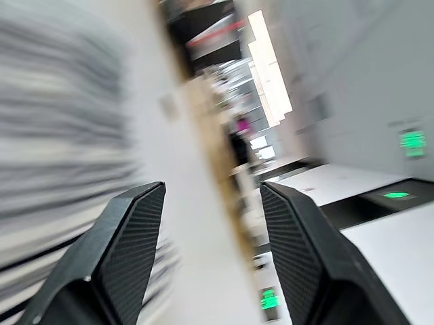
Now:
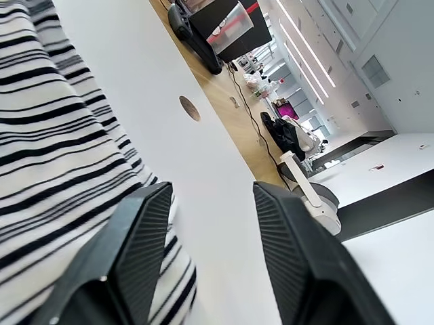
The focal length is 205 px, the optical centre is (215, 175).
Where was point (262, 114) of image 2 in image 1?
[224, 124]
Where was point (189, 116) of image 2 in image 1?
[166, 117]
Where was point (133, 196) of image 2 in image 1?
on the gripper
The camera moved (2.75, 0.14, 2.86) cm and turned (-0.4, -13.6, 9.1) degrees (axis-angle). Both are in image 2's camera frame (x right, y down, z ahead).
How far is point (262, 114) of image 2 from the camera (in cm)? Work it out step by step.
Same point in image 1: (224, 124)
Lens distortion: small
Without the rotation = (224, 124) rotated by (0.4, 13.6, -9.1) degrees = (265, 116)
Disparity in x = 265 - 262 = 3 px, too small to triangulate
Depth by eye ≈ 111.3 cm
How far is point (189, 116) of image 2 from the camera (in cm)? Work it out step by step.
Same point in image 1: (166, 117)
Lens distortion: small
Without the rotation = (166, 117) rotated by (0.4, 13.6, -9.1) degrees = (207, 122)
Disparity in x = 207 - 189 = 18 px
Pixels from centre = 207 - 215 = -8 px
Depth = (focal length * move right - pixels from centre * move ahead) / disparity = (205 * 2.75 - (-8) * 2.86) / 18 = (563.75 - (-22.88)) / 18 = 586.63 / 18 = 32.6 cm
